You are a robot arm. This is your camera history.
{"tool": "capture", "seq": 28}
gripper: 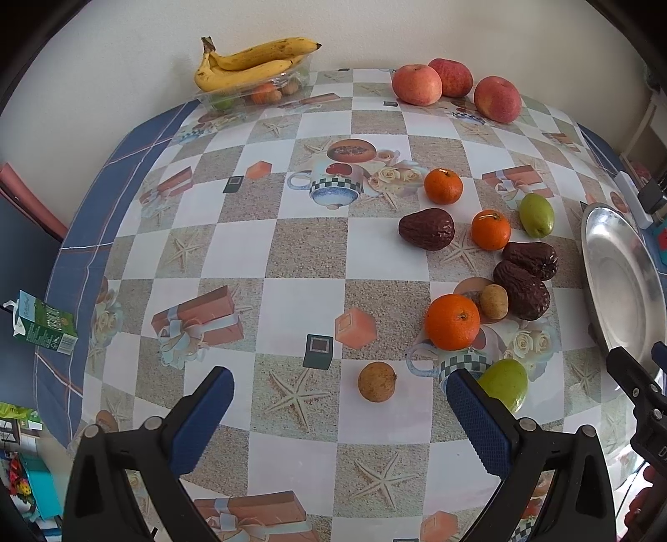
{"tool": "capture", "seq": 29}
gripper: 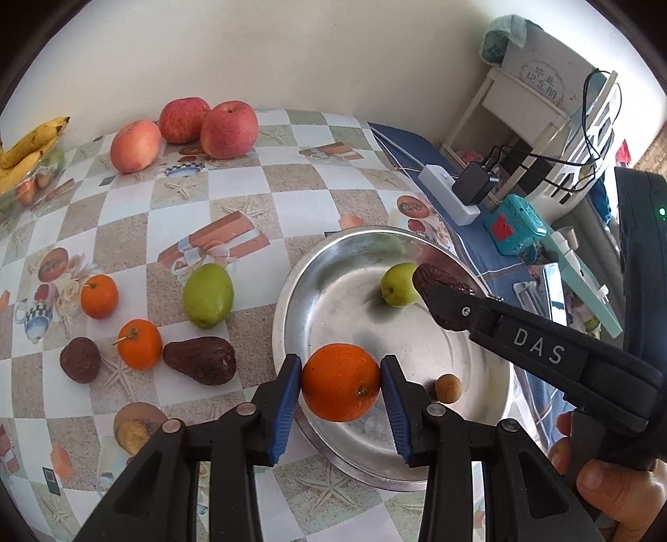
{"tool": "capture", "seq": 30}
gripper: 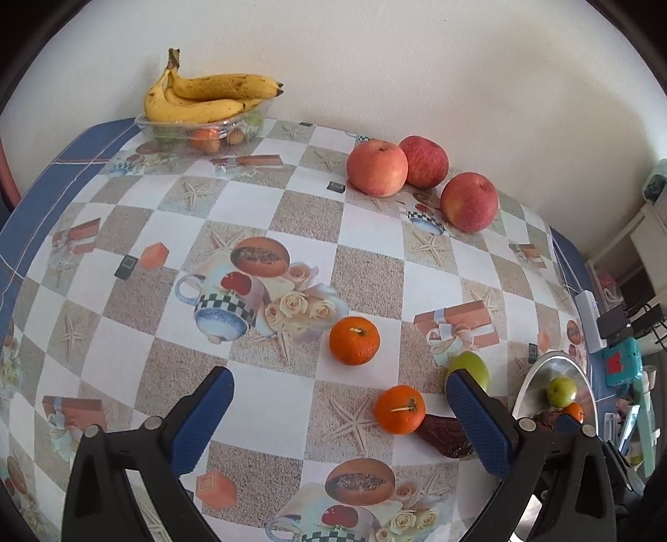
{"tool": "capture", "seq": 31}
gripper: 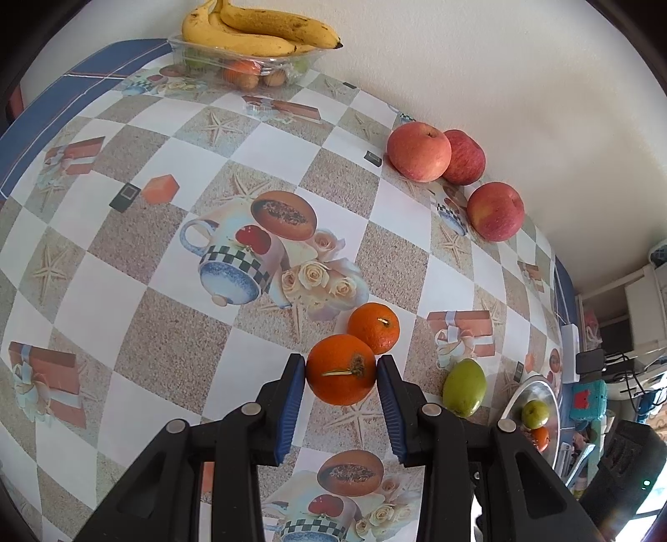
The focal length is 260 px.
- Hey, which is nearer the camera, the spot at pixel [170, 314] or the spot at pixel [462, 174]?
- the spot at pixel [170, 314]
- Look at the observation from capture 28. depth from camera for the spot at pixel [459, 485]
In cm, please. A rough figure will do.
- about 13 cm
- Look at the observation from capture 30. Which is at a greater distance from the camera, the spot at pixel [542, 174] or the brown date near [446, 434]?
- the spot at pixel [542, 174]
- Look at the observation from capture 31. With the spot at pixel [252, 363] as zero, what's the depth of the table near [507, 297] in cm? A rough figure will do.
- about 11 cm
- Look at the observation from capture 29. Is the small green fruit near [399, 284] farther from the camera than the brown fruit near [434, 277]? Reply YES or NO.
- YES
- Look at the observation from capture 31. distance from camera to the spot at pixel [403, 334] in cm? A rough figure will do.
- about 20 cm
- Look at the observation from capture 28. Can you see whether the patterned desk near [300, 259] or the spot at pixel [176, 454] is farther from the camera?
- the patterned desk near [300, 259]
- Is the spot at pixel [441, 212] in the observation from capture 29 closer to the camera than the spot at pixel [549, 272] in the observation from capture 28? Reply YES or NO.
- NO
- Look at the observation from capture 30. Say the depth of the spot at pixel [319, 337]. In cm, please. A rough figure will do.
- about 19 cm
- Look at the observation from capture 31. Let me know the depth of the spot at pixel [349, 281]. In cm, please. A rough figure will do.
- about 19 cm
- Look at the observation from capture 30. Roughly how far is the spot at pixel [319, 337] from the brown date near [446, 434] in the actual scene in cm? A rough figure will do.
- about 12 cm
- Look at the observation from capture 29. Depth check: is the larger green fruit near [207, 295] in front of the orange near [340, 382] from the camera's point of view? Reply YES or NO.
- NO
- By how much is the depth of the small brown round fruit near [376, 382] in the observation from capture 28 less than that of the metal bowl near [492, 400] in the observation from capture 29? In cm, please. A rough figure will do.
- 5 cm
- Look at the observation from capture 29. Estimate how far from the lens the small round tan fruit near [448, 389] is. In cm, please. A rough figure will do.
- about 19 cm
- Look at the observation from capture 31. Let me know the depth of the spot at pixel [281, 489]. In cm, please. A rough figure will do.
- about 13 cm
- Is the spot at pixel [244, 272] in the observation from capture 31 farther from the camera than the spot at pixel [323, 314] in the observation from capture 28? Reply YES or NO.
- NO
